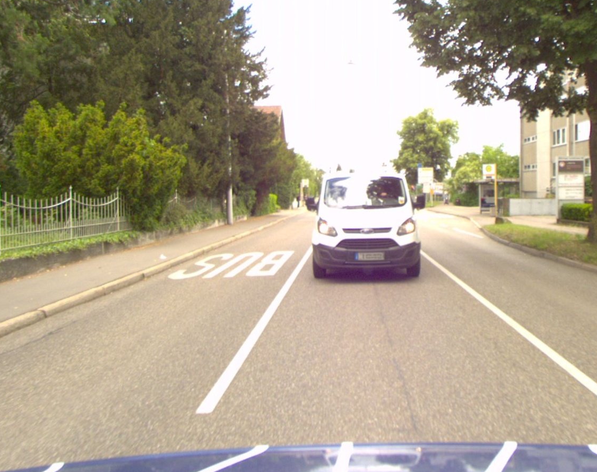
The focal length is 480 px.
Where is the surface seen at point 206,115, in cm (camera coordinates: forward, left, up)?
(2259, 418, 560)

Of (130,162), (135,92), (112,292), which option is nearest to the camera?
(112,292)

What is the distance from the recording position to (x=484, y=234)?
1846 centimetres

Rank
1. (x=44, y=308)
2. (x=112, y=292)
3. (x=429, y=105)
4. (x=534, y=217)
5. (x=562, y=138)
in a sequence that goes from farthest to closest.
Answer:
(x=429, y=105)
(x=562, y=138)
(x=534, y=217)
(x=112, y=292)
(x=44, y=308)

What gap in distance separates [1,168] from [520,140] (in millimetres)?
54110

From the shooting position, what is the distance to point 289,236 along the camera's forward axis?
1981 cm

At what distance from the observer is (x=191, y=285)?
32.2 feet

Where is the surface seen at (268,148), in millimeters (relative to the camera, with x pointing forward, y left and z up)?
(28124, 1611, 5103)

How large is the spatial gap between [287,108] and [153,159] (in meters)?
48.2

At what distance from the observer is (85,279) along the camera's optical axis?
10037mm

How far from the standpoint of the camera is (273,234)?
21076 millimetres

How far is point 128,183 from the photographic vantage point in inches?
539

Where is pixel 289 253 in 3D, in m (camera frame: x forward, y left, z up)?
(14.01, 0.19, -0.47)

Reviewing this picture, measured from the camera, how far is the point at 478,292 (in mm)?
7812

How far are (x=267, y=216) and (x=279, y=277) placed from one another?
22.8 m

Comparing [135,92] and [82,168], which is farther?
[135,92]

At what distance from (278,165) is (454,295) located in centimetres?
2456

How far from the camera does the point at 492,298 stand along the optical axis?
7.44m

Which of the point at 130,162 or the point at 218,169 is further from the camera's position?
the point at 218,169

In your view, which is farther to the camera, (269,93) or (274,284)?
(269,93)

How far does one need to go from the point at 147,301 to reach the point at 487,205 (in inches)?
1182

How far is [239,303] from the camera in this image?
7.96 metres

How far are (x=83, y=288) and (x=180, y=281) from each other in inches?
73.0
